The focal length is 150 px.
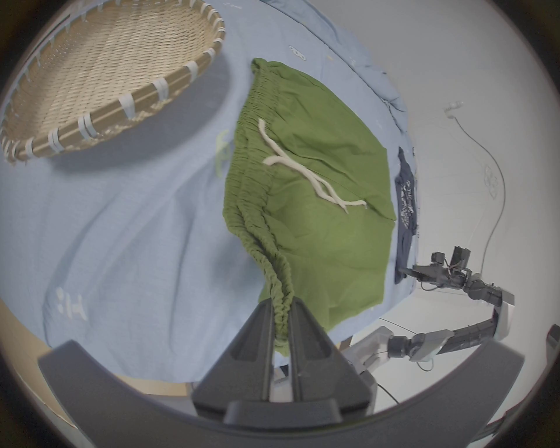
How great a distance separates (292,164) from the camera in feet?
0.560

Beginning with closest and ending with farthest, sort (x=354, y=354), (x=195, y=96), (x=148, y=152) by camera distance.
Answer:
1. (x=148, y=152)
2. (x=195, y=96)
3. (x=354, y=354)

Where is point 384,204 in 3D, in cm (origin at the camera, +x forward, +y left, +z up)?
(34.2, -27.2, 5.3)

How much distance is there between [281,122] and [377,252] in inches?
14.73

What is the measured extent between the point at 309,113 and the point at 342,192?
0.462ft

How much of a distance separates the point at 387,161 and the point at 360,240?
365 mm

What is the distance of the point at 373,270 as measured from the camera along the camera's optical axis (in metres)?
0.341

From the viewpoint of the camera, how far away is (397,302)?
53.2cm

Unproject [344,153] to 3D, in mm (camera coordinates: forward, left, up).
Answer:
(255, -121, 134)

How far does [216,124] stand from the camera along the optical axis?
0.494 ft

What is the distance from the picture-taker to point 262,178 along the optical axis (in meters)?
0.149

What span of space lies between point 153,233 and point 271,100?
0.676 feet

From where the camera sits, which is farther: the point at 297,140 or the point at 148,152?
the point at 297,140

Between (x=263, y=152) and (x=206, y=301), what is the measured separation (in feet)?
0.572

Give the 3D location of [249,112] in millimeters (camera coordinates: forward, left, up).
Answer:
(151, 36, 132)

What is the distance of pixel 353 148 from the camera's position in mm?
265

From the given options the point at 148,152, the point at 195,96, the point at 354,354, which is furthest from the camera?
the point at 354,354

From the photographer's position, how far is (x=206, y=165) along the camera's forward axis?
0.147 m

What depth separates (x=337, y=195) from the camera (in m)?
0.238

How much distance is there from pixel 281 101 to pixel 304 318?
0.778 feet

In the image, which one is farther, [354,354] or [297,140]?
[354,354]

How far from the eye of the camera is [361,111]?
1.218 feet

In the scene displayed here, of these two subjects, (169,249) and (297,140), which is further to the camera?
(297,140)
